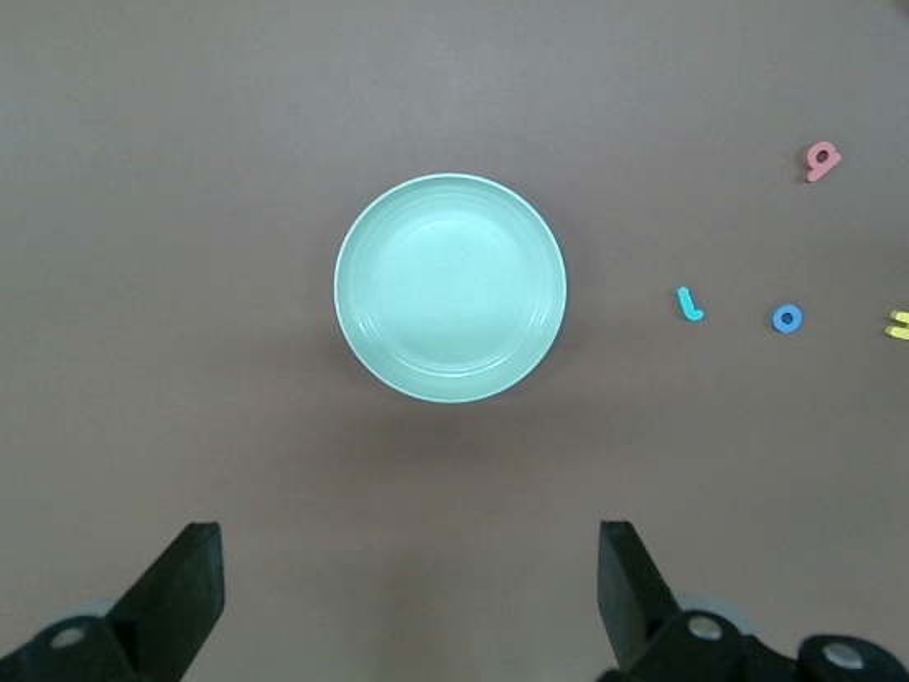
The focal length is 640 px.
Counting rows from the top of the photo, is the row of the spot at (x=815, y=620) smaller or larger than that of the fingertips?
larger
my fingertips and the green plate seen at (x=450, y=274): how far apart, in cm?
40.6
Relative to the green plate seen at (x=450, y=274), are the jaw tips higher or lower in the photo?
lower
